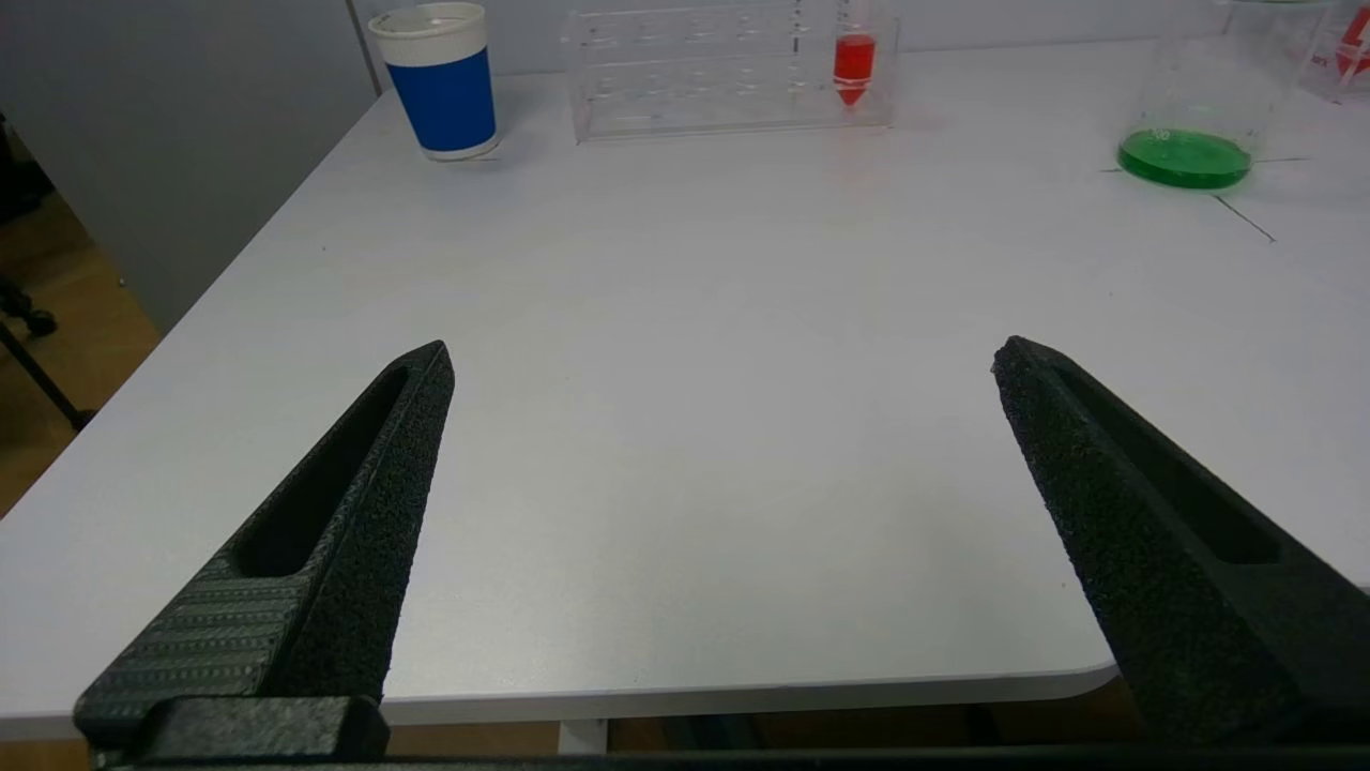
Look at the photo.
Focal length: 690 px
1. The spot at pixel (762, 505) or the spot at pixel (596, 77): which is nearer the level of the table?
The spot at pixel (762, 505) is lower.
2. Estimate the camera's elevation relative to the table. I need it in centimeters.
It's 20.8 cm up.
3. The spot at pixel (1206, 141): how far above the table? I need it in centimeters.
Its height is 2.0 cm.
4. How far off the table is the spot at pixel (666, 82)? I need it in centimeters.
Its height is 1.9 cm.
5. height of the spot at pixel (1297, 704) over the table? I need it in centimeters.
It's 14.3 cm up.
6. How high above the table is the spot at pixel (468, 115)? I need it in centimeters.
Its height is 3.2 cm.
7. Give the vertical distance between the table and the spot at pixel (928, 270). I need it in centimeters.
Its height is 0.0 cm.
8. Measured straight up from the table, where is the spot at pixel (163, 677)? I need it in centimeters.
It's 14.9 cm up.
